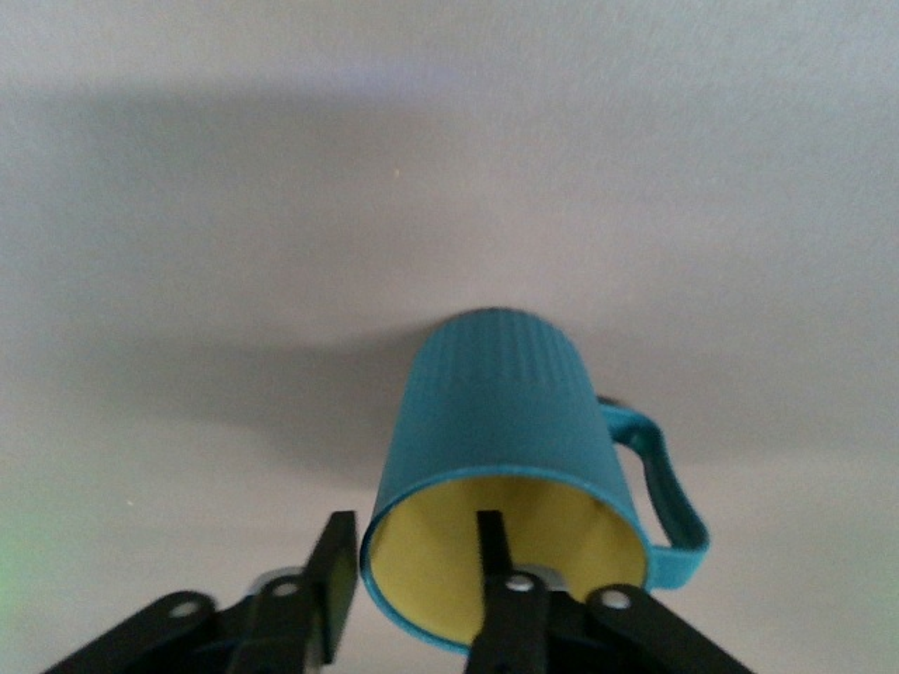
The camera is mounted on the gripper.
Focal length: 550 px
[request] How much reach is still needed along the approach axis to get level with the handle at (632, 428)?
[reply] Approx. 0.068 metres.
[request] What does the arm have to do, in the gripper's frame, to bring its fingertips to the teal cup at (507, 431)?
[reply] 0.026 metres to the right / 0.036 metres up / 0.012 metres back.
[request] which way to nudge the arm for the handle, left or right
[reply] Right.
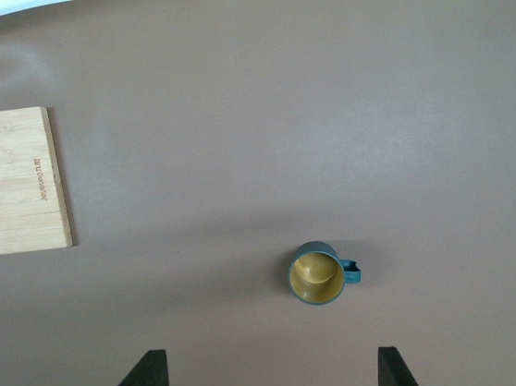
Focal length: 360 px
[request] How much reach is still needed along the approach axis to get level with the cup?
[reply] Approx. 0.429 metres.
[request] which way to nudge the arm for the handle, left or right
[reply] Right.
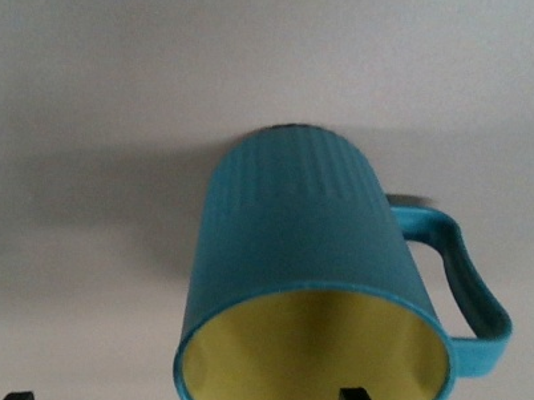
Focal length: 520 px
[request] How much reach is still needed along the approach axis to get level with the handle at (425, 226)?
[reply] Approx. 0.063 metres.
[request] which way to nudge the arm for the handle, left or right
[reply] Right.
